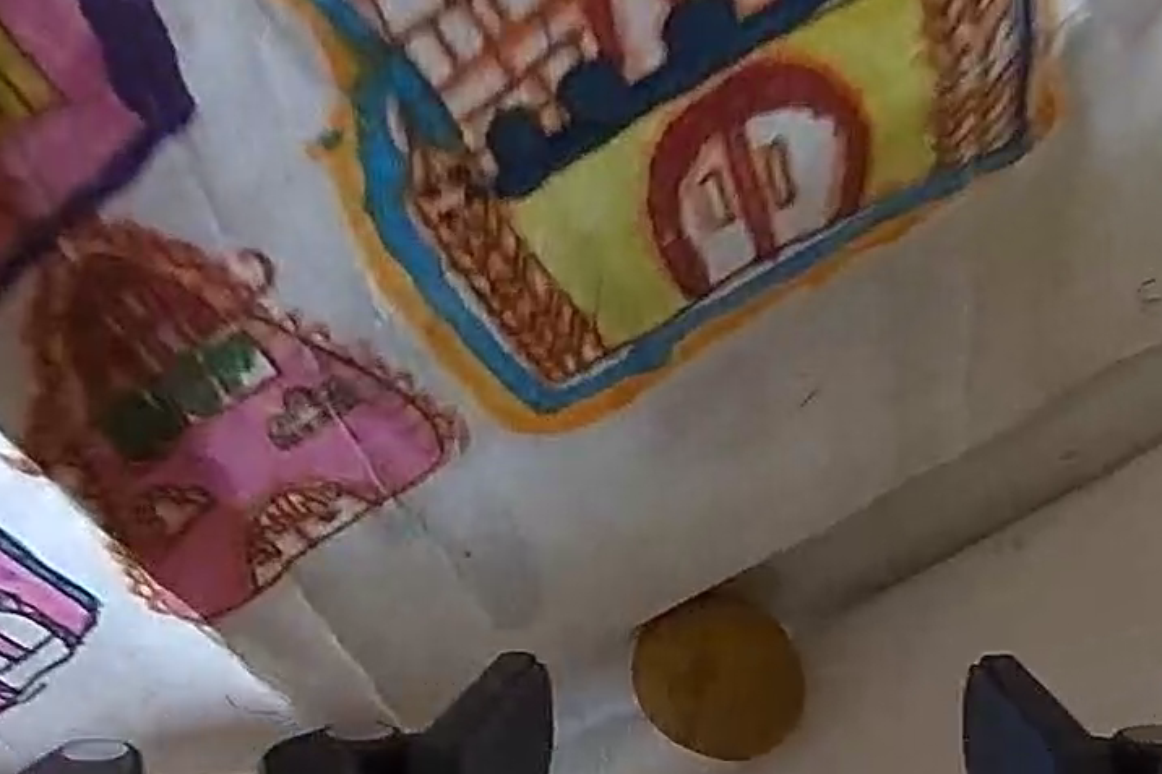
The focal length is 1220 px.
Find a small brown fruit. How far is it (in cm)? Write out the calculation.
Location: (718, 679)
Edges: (646, 718), (794, 644)
Size in pixels = sqrt((794 - 646)^2 + (718 - 644)^2) = 165 px
True size: about 2.6 cm
Depth = focal length * true size / size in pixels = 1220 * 2.6 / 165 = 19.2 cm
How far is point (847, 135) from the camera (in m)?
0.14
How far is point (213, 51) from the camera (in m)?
0.10
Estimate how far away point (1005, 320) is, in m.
0.17
